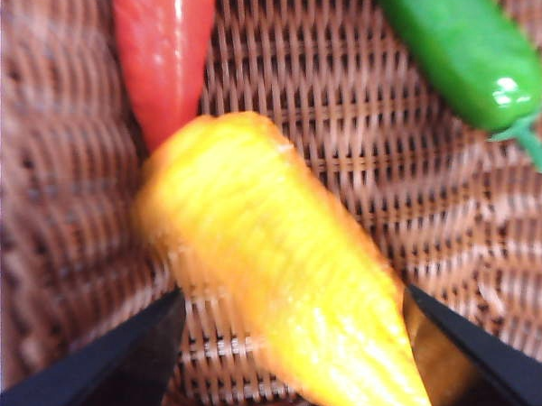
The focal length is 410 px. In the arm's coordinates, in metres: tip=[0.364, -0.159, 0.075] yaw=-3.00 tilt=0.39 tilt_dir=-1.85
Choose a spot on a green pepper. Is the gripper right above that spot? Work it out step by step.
Green pepper: at (465, 56)
Spot straight below the gripper: (299, 298)
Offset right in the picture ~ 0.060 m
Offset up in the picture ~ 0.079 m
Picture right, in the arm's axes = (cos(yaw), sin(yaw)) = (cos(-3.00), sin(-3.00)) = (-0.990, -0.141)
Picture up, in the arm's axes = (-sin(yaw), cos(yaw)) = (0.141, -0.990)
Move = offset right * picture right + offset up * picture up = 0.060 * (-0.990, -0.141) + 0.079 * (0.141, -0.990) = (-0.048, -0.087) m
New position = tip + move = (0.364, -0.159) + (-0.048, -0.087) = (0.316, -0.246) m
Distance to move = sqrt((-0.048)**2 + (-0.087)**2) = 0.099 m
Lined up (within 0.02 m)? 0.099 >= 0.02, so no
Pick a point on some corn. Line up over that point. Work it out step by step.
Corn: at (281, 272)
Spot straight below the gripper: (299, 298)
Offset right in the picture ~ -0.006 m
Offset up in the picture ~ 0.008 m
Picture right, in the arm's axes = (cos(yaw), sin(yaw)) = (cos(-3.00), sin(-3.00)) = (-0.990, -0.141)
Picture up, in the arm's axes = (-sin(yaw), cos(yaw)) = (0.141, -0.990)
Move = offset right * picture right + offset up * picture up = -0.006 * (-0.990, -0.141) + 0.008 * (0.141, -0.990) = (0.007, -0.007) m
New position = tip + move = (0.364, -0.159) + (0.007, -0.007) = (0.371, -0.166) m
Distance to move = sqrt(0.007**2 + (-0.007)**2) = 0.010 m
Lined up already (within 0.02 m)? 0.010 < 0.02, so yes
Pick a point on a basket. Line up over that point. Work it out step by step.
Basket: at (73, 163)
Spot straight below the gripper: (299, 298)
Offset right in the picture ~ -0.062 m
Offset up in the picture ~ 0.039 m
Picture right, in the arm's axes = (cos(yaw), sin(yaw)) = (cos(-3.00), sin(-3.00)) = (-0.990, -0.141)
Picture up, in the arm's axes = (-sin(yaw), cos(yaw)) = (0.141, -0.990)
Move = offset right * picture right + offset up * picture up = -0.062 * (-0.990, -0.141) + 0.039 * (0.141, -0.990) = (0.067, -0.030) m
New position = tip + move = (0.364, -0.159) + (0.067, -0.030) = (0.431, -0.189) m
Distance to move = sqrt(0.067**2 + (-0.030)**2) = 0.073 m
Lined up already (within 0.02 m)? 0.073 >= 0.02, so no
